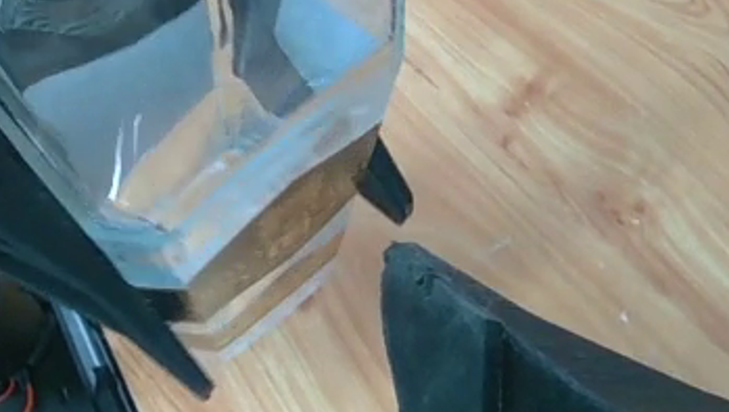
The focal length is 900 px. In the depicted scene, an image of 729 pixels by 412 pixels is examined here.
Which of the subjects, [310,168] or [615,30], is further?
[615,30]

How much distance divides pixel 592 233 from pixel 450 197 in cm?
7.5

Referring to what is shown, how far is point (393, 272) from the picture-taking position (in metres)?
0.150

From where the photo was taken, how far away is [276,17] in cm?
13.5

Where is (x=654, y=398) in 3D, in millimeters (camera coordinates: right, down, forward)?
(26, 18, 93)

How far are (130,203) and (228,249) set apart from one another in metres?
0.025

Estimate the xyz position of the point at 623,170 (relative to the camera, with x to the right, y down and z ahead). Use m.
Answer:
(0.128, -0.019, 0.500)

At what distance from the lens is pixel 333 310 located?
19.92 inches

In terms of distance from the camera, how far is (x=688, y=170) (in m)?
0.491

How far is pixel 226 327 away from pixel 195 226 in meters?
0.048

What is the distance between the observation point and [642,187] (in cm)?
49.3

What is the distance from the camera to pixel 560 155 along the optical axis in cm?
51.4

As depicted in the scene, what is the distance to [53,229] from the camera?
18.8cm

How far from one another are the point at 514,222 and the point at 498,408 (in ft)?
1.320

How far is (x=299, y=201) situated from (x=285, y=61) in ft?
0.110

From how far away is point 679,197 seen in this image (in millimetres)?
486

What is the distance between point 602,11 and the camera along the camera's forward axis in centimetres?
55.1

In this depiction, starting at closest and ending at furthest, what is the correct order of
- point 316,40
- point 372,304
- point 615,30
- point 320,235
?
point 316,40 → point 320,235 → point 372,304 → point 615,30

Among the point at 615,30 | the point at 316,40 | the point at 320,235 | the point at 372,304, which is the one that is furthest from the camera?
the point at 615,30

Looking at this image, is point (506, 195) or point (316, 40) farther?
point (506, 195)

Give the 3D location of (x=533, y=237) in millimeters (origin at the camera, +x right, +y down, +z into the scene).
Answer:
(83, 15, 495)

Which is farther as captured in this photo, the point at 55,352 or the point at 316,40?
the point at 55,352

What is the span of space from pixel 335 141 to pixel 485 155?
0.381 meters
